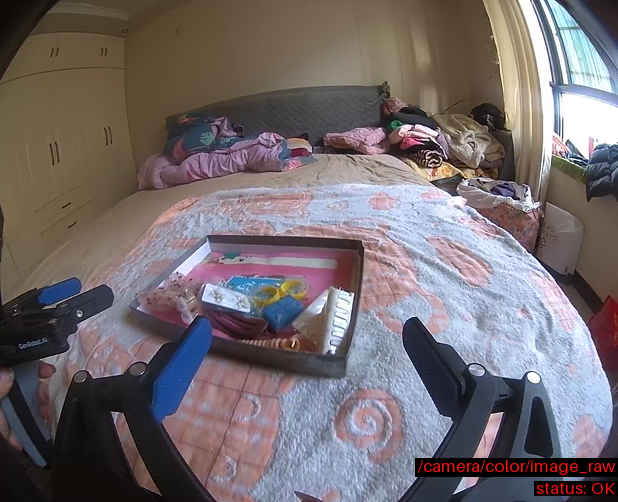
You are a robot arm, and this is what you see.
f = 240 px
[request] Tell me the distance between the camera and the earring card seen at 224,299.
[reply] 284 millimeters.
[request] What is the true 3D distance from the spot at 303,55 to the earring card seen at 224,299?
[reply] 2352 millimeters.
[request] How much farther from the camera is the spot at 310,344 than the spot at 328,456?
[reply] 98 millimeters.
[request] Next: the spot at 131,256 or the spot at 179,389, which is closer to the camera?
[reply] The spot at 179,389.
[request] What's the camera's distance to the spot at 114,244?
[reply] 583 millimeters.
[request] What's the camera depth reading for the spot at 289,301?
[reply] 275 millimeters.
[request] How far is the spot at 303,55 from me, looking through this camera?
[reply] 1652 millimeters.
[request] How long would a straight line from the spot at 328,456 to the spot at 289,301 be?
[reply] 178 millimeters.
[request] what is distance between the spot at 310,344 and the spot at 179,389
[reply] 184 millimeters.
